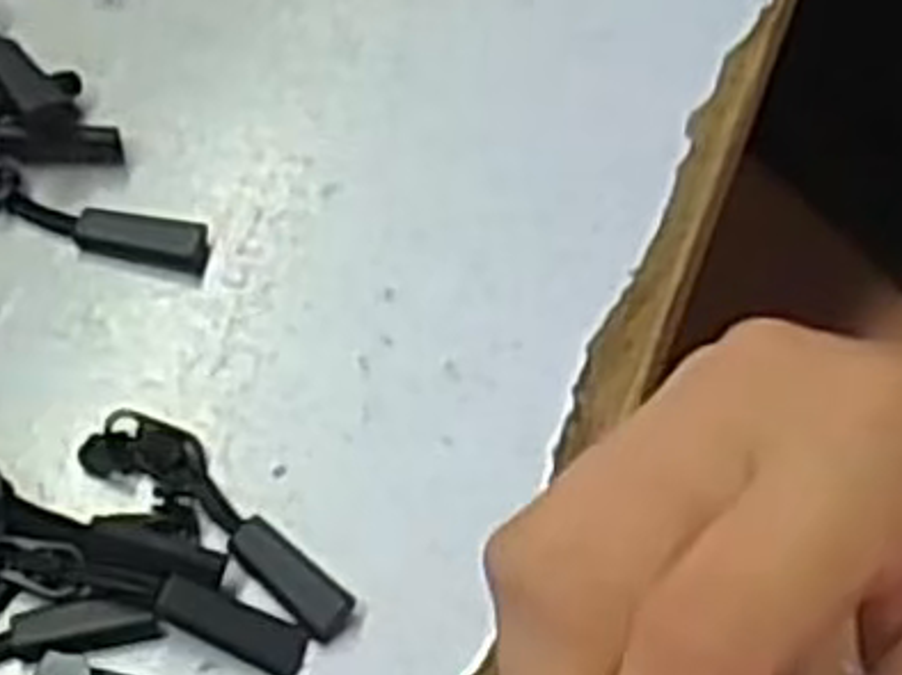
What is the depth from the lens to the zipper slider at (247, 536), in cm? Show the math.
Edges: (101, 425), (354, 610)
Real span across the line of sight ~ 5.4 cm
Span in pixels = sqrt((354 - 101)**2 + (610 - 425)**2) = 313 px
Focal length ~ 1570 px
Depth = focal length * real span / span in pixels = 1570 * 5.4 / 313 = 27.1 cm
